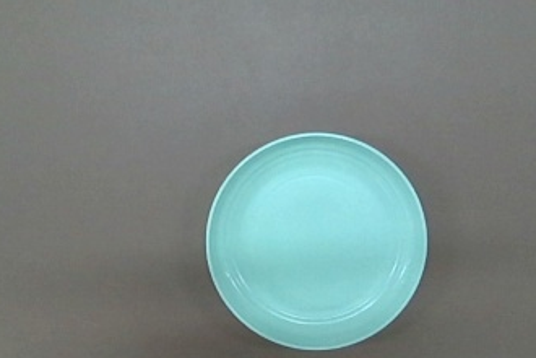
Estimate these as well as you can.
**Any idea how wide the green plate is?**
19.6 cm

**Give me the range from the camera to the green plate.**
58.3 cm

